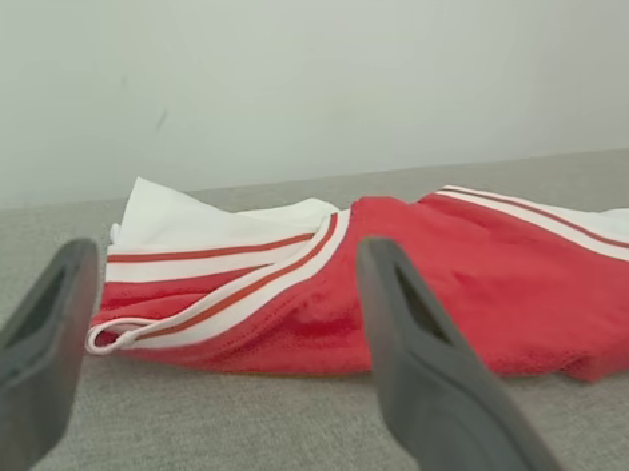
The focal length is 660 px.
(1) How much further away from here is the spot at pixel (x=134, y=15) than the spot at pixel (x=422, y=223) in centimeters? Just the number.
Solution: 17.2
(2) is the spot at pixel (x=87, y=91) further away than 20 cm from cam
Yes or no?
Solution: yes
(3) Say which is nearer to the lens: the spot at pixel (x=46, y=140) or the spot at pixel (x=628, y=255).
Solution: spot at pixel (x=628, y=255)
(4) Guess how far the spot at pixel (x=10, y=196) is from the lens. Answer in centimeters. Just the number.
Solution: 52.0
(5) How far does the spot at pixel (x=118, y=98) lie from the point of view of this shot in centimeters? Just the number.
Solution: 53.1
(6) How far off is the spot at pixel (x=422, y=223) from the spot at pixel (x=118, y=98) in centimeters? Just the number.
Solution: 31.2
